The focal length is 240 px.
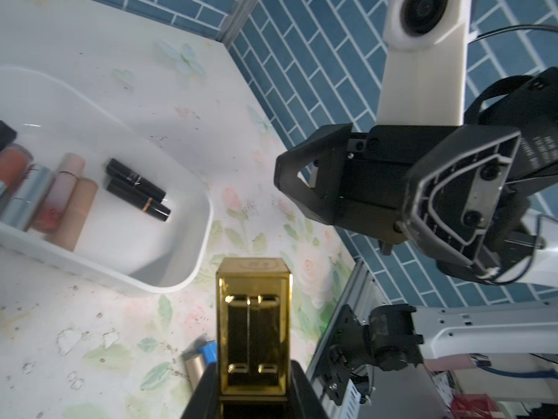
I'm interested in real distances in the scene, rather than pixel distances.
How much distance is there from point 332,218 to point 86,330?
0.831 ft

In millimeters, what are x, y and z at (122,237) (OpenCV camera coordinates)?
(-191, 32, 274)

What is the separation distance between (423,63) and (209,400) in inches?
7.14

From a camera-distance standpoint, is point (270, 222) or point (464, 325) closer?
point (464, 325)

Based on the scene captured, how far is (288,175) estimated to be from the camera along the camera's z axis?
0.15m

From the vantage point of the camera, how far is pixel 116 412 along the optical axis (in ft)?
0.67

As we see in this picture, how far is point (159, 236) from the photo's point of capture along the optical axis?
0.31 m

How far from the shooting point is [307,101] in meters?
0.68

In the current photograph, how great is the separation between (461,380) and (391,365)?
0.57 m

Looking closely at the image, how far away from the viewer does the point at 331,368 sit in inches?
16.82

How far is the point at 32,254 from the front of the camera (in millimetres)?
197

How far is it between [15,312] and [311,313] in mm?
430

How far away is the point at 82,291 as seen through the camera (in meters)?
0.22

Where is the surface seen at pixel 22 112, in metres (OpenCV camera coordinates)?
(-0.265, -0.095, 0.229)

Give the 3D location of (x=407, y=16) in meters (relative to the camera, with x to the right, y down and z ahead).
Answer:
(0.067, -0.095, 0.145)

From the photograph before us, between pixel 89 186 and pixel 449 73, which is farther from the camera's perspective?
pixel 89 186

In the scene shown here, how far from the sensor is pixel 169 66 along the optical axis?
1.608 feet

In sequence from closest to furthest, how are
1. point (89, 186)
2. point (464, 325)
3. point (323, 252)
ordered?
1. point (89, 186)
2. point (464, 325)
3. point (323, 252)

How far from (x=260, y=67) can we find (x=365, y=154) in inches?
25.05

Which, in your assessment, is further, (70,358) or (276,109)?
(276,109)

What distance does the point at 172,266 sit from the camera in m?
0.30

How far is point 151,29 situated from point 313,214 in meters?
0.56

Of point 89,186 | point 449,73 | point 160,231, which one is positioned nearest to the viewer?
point 449,73
